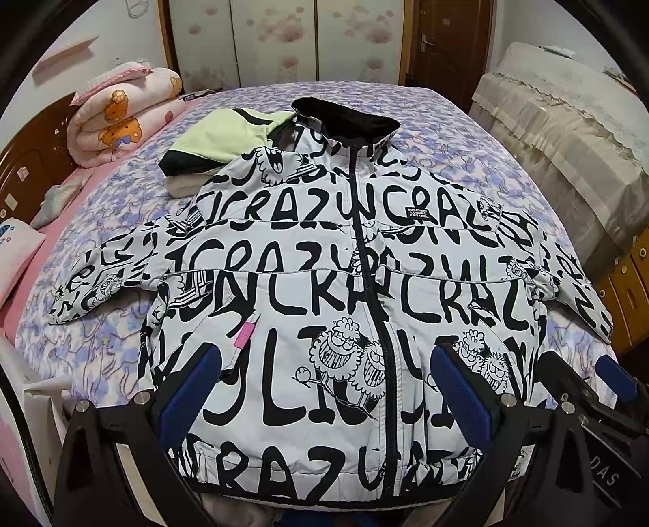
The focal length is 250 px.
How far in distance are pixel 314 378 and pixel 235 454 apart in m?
0.13

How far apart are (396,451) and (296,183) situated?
18.34 inches

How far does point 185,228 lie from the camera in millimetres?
407

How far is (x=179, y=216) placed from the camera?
1.455ft

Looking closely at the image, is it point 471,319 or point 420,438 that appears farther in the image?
point 471,319

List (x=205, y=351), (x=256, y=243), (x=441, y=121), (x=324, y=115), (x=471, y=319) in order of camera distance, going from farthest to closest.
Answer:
(x=441, y=121)
(x=324, y=115)
(x=256, y=243)
(x=471, y=319)
(x=205, y=351)

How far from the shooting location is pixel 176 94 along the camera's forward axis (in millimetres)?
977

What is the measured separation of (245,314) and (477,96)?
6.917ft

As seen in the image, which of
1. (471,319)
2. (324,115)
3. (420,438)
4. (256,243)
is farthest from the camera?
(324,115)

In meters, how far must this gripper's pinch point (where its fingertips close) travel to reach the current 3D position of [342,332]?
0.14

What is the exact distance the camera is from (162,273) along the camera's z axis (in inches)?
12.94

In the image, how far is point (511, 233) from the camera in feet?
1.22

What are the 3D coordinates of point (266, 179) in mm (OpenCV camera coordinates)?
(-109, -184, 446)

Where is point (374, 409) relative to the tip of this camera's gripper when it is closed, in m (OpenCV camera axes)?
(0.053, 0.105, 0.099)

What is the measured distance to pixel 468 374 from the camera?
0.08 meters

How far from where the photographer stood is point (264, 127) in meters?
0.47

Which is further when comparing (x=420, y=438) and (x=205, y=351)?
(x=420, y=438)

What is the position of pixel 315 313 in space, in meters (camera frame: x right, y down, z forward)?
(-0.009, 0.045, 0.294)

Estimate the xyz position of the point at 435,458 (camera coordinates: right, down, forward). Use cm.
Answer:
(12.1, 19.8, 19.5)

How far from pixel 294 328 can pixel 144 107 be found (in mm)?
1321

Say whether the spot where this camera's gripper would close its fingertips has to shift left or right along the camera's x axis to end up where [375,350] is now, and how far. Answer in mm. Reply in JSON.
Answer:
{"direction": "right", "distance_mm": 56}

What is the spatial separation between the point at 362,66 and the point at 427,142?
1.61 metres

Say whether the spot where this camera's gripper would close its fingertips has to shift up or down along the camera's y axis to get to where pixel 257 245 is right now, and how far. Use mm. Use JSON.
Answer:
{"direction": "up", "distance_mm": 82}

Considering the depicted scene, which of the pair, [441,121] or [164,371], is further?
[441,121]

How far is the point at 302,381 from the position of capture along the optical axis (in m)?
0.25

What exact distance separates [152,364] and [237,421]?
14.1 cm

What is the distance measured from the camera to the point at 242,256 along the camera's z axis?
36.5cm
